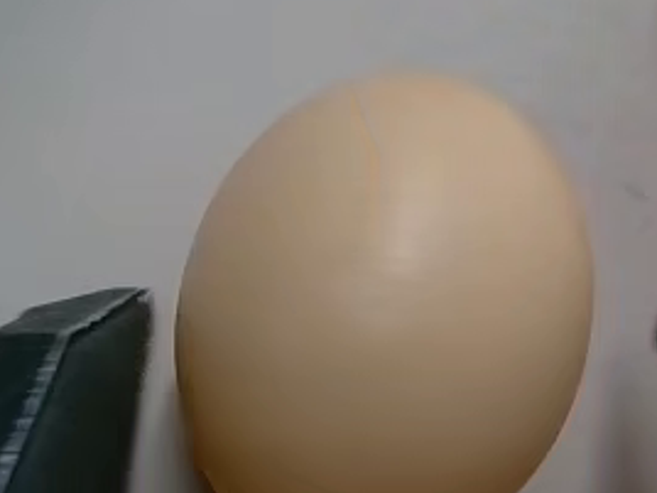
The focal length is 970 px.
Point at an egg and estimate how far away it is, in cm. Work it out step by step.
Pixel: (386, 300)
Opposite edges: (189, 256), (577, 385)
Apparent span = sqrt((577 - 189)^2 + (385 - 256)^2) = 409 px
Physical span: about 3.8 cm
Depth = focal length * physical span / apparent span = 970 * 3.8 / 409 = 9.0 cm
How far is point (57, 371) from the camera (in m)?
0.076
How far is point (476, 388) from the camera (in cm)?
8.1
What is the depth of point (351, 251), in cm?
8.5
